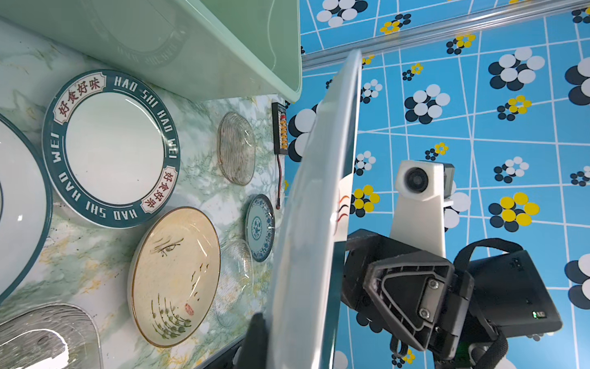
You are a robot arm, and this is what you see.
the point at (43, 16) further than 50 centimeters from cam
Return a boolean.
false

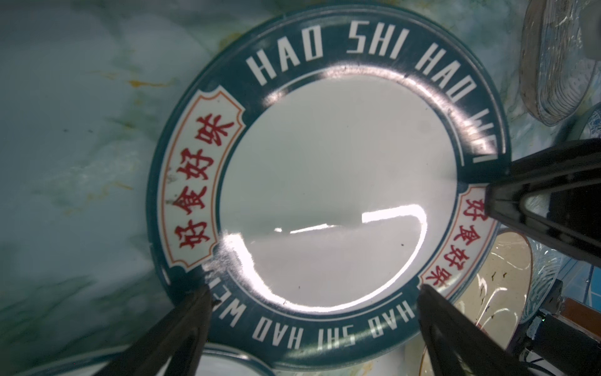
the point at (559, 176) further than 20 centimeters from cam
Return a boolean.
false

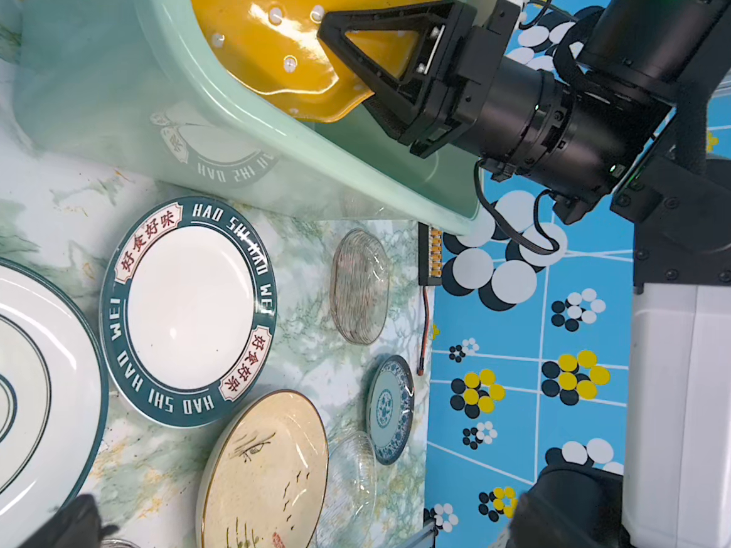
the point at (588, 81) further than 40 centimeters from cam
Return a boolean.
false

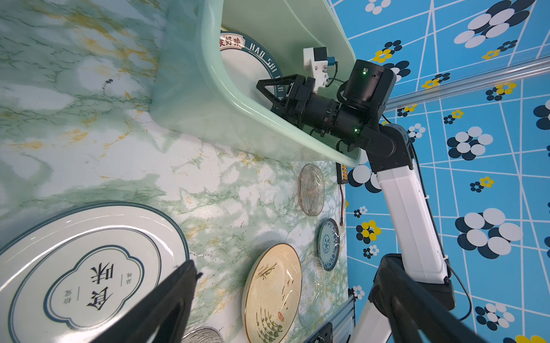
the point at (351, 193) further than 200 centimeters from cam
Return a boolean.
false

